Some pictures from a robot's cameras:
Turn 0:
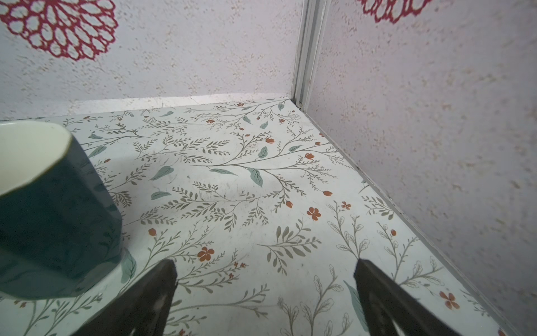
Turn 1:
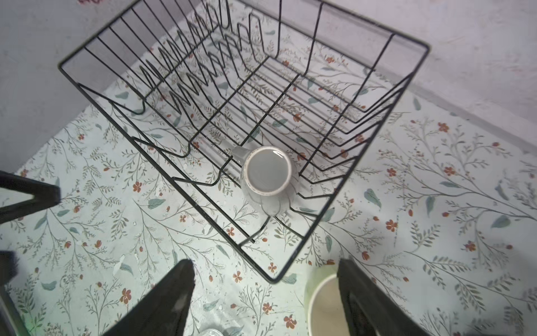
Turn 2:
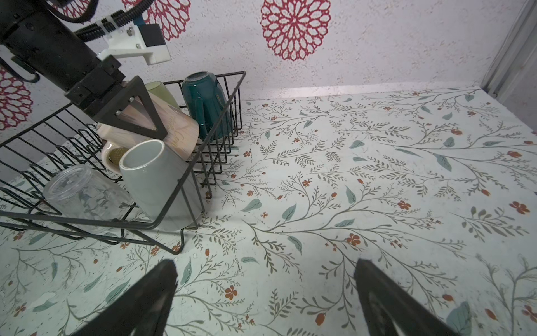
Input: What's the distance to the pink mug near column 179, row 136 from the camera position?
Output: about 27.5 cm
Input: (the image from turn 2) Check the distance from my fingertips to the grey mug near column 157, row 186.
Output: about 17.8 cm
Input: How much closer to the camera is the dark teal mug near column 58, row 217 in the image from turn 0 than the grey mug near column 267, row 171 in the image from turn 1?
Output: 9.3 cm
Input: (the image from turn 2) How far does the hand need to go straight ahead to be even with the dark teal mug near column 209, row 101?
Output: about 30.7 cm
